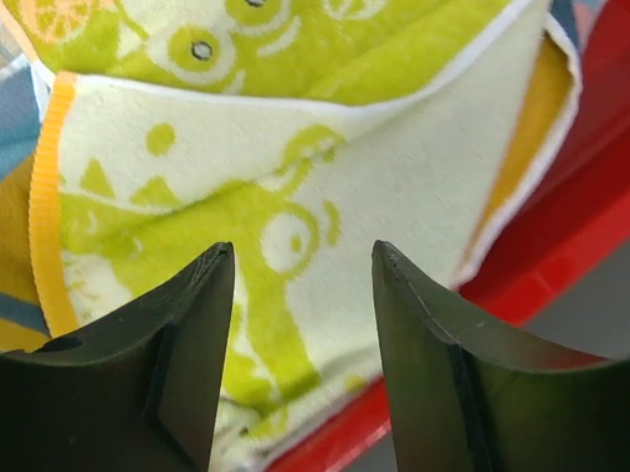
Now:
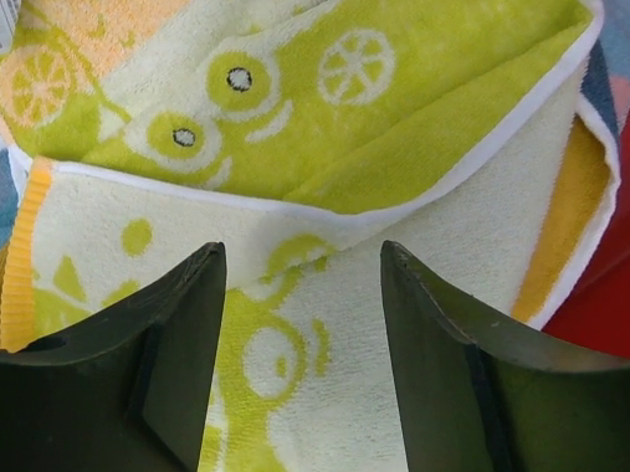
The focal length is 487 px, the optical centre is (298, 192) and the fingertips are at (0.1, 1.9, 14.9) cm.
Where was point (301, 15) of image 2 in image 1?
out of view
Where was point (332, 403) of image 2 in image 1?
[343, 267]
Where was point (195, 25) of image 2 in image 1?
out of view
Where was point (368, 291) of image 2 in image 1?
[372, 176]
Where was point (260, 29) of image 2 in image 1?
out of view
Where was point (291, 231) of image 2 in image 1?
[304, 122]
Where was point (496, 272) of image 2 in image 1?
[480, 155]
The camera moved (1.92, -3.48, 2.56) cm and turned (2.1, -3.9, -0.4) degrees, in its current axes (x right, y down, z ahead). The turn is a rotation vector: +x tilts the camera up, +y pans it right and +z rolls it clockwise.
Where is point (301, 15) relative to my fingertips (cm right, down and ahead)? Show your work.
Same point in image 1: out of view, so can't triangulate
Estimated depth ≈ 18.3 cm
Right of the camera = (x - centre x) × depth / focal length = (301 - 298) × 18.3 / 487 = 0.1 cm
Down from the camera = (y - centre y) × depth / focal length = (15 - 192) × 18.3 / 487 = -6.7 cm
Offset = (right, down, depth) - fingertips = (0.1, -6.7, 18.3) - (0.1, 1.9, 14.9) = (0.0, -8.6, 3.4) cm
Between the fingers? no
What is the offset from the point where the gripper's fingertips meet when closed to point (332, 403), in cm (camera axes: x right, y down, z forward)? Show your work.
Same point in image 1: (343, 267)
Lens distortion: small
Corrected for the turn = (343, 267) rotated by (-2.1, 3.9, 0.4) degrees = (377, 287)
Shift in y = 287 - 403 = -116 px
Pixels from centre = 287 - 192 = 95 px
Depth = (focal length × move down - pixels from centre × move ahead) / shift = (487 × (-3.48) - 95 × 2.56) / (-116) = (-1694.76 - 243.2) / (-116) = -1937.96 / (-116) = 16.7 cm
Right of the camera = (x - centre x) × depth / focal length = (332 - 298) × 16.7 / 487 = 1.2 cm
Down from the camera = (y - centre y) × depth / focal length = (403 - 192) × 16.7 / 487 = 7.2 cm
Offset = (right, down, depth) - fingertips = (1.2, 7.2, 16.7) - (0.1, 1.9, 14.9) = (1.1, 5.3, 1.8) cm
Between the fingers? no
